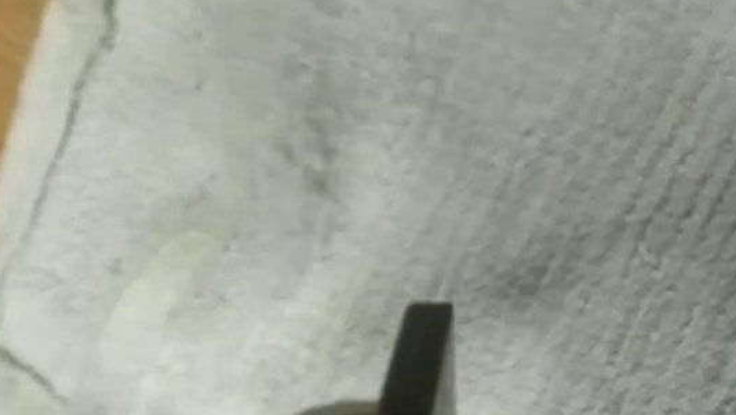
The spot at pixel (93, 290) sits 0.200m from the camera.
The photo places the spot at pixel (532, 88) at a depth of 0.177m.
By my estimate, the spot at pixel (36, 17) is 0.187m from the camera.
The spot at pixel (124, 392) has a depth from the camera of 0.203m.
